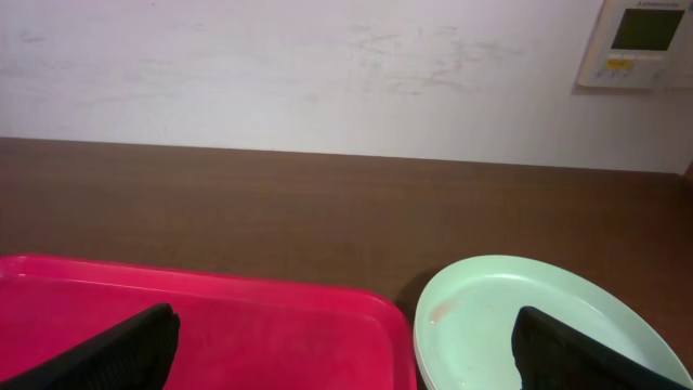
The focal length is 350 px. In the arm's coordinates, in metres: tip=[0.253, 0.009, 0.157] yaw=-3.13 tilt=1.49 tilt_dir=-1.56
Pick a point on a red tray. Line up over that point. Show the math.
Red tray: pixel (277, 335)
Where the gripper would land: below the image
Error right in the image: about -0.050 m
Error up in the image: about 0.128 m
Image right, in the arm's axes = (cos(yaw), sin(yaw)) = (cos(-3.13), sin(-3.13)) = (-1.000, -0.012)
Image up, in the arm's axes = (-sin(yaw), cos(yaw)) = (0.012, -1.000)
Move = error right * image right + error up * image up = -0.050 * (-1.000, -0.012) + 0.128 * (0.012, -1.000) = (0.052, -0.127) m
Goal = tip + move = (0.253, 0.009) + (0.052, -0.127) = (0.305, -0.118) m
Length of the move = sqrt(0.052^2 + (-0.127)^2) = 0.137 m
Already lined up (within 0.02 m)? 0.137 >= 0.02, so no
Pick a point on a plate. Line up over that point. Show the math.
Plate: pixel (474, 296)
Where the gripper would land: below the image
Error right in the image: about 0.120 m
Error up in the image: about 0.162 m
Image right, in the arm's axes = (cos(yaw), sin(yaw)) = (cos(-3.13), sin(-3.13)) = (-1.000, -0.012)
Image up, in the arm's axes = (-sin(yaw), cos(yaw)) = (0.012, -1.000)
Move = error right * image right + error up * image up = 0.120 * (-1.000, -0.012) + 0.162 * (0.012, -1.000) = (-0.118, -0.163) m
Goal = tip + move = (0.253, 0.009) + (-0.118, -0.163) = (0.135, -0.154) m
Length of the move = sqrt((-0.118)^2 + (-0.163)^2) = 0.201 m
Already lined up (within 0.02 m)? 0.201 >= 0.02, so no
